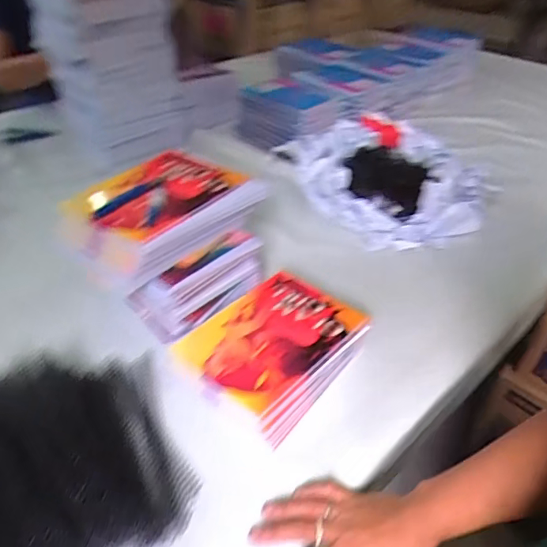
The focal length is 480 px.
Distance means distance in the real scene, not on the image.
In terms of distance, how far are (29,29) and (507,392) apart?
1.33 meters

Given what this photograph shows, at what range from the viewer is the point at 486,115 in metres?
1.28

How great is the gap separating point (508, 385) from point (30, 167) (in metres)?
1.11

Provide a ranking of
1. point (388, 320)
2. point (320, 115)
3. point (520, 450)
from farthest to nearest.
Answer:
point (320, 115)
point (388, 320)
point (520, 450)

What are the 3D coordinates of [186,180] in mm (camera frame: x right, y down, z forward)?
(-111, -119, 611)

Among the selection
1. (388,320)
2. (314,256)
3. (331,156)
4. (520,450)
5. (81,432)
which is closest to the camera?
(520,450)

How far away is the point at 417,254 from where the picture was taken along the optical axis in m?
0.77

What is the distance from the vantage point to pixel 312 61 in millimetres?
1263

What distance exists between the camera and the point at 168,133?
1055 mm

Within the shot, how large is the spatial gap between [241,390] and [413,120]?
99.6 cm

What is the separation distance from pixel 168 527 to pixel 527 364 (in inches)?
32.94

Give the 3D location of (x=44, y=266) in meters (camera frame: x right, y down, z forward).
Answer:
(-0.346, -0.010, 0.719)

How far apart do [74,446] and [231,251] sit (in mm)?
270

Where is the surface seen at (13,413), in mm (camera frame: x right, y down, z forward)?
(-247, 133, 452)

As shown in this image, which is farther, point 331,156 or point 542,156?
point 542,156

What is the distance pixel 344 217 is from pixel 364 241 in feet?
0.20

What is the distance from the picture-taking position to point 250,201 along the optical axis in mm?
605

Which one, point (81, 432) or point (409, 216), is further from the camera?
point (409, 216)

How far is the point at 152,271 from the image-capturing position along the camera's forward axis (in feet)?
1.81

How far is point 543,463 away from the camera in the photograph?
1.213ft

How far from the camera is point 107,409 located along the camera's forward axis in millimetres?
517

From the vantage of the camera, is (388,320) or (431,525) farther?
(388,320)

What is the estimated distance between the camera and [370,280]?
2.351ft
